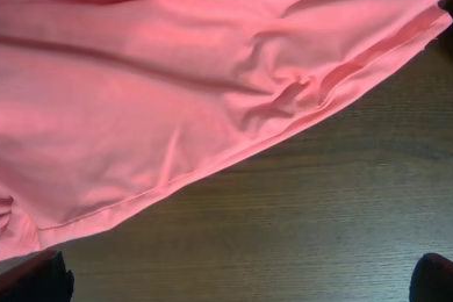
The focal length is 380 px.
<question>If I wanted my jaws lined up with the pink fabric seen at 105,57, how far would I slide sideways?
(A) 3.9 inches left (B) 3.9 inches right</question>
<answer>A</answer>
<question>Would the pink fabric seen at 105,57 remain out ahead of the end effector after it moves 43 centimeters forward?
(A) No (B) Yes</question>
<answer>A</answer>
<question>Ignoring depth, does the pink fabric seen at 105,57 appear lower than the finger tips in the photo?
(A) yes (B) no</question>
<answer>B</answer>
